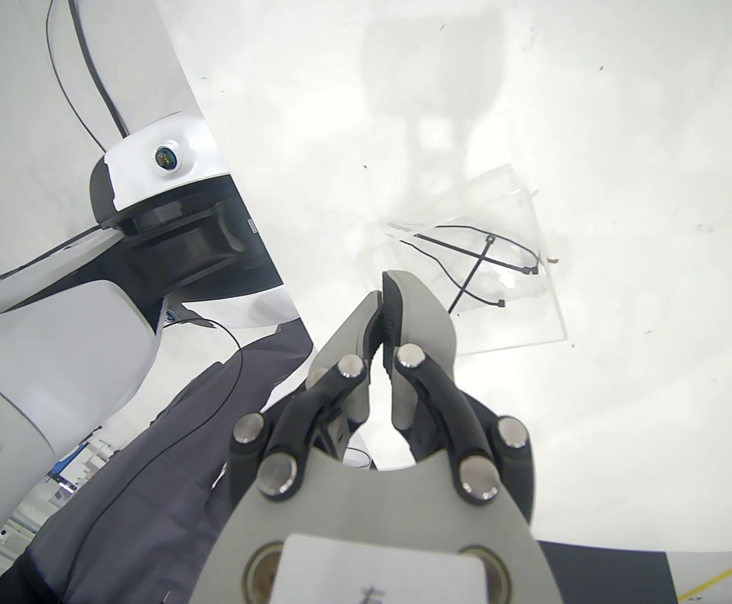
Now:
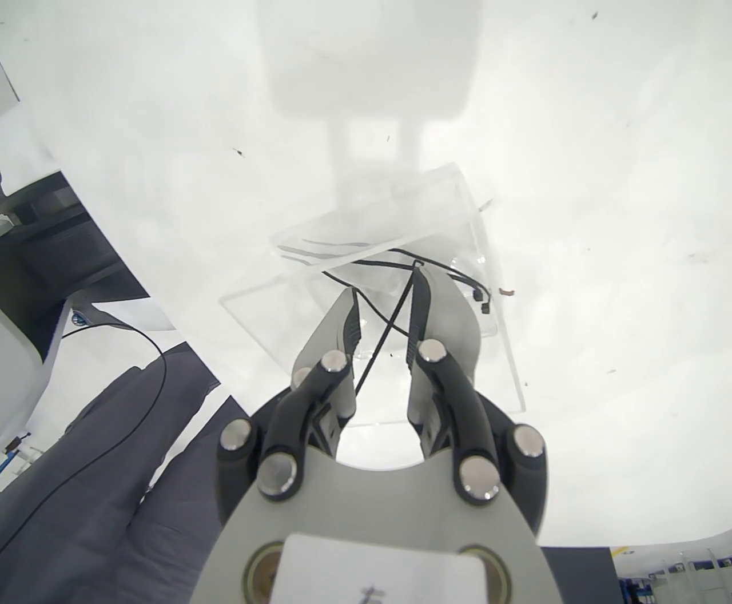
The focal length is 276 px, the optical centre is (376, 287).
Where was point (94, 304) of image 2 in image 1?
[183, 303]
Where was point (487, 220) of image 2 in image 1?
[536, 203]
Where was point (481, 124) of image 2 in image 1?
[529, 139]
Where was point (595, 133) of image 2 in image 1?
[609, 140]
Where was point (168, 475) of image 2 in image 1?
hidden
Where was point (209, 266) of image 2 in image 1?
[326, 245]
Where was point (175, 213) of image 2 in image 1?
[311, 207]
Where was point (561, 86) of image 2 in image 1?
[582, 112]
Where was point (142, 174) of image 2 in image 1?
[293, 181]
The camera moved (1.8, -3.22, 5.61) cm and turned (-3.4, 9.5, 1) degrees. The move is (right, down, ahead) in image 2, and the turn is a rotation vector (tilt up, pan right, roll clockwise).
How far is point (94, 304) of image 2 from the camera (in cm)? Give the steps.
Same point in image 1: (183, 303)
Lens distortion: too large to triangulate
Estimated depth: about 69.4 cm
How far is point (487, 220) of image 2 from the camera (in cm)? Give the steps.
Same point in image 1: (536, 203)
Lens distortion: small
With the camera's turn undone = (536, 203) rotated by (3.4, -9.5, -1) degrees = (481, 190)
Shift in y = 190 - 220 = -30 px
Pixels from centre = 190 - 287 = -97 px
Depth = (focal length * move down - pixels from centre * move ahead) / shift = (276 * (-3.22) - (-97) * 5.61) / (-30) = (-888.72 - (-544.17)) / (-30) = -344.55 / (-30) = 11.5 cm
